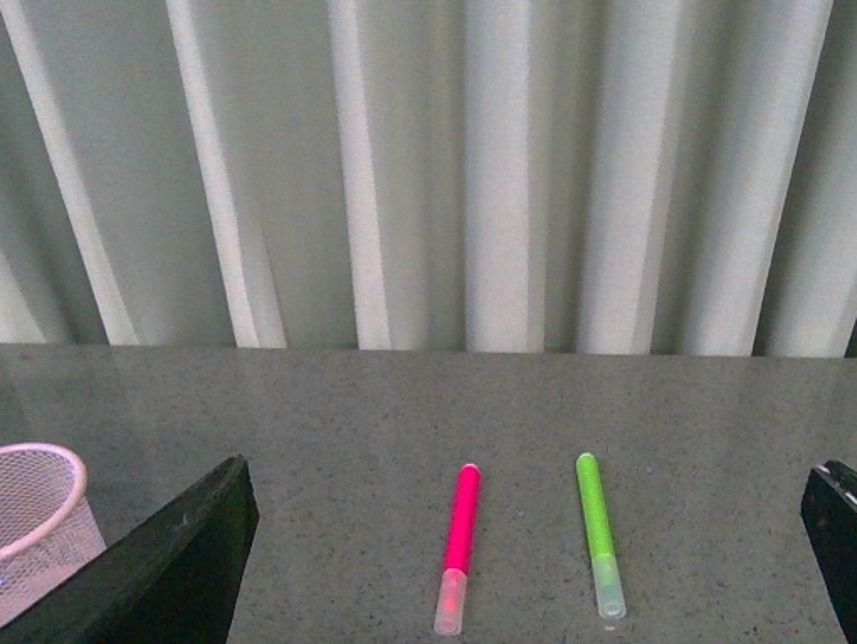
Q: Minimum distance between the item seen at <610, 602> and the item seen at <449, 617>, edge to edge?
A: 6.9 centimetres
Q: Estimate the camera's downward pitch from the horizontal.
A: 28°
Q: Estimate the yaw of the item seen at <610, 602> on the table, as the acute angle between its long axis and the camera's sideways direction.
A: 86°
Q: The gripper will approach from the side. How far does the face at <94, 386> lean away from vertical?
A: 90°
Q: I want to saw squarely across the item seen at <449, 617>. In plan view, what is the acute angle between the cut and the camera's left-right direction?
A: 10°
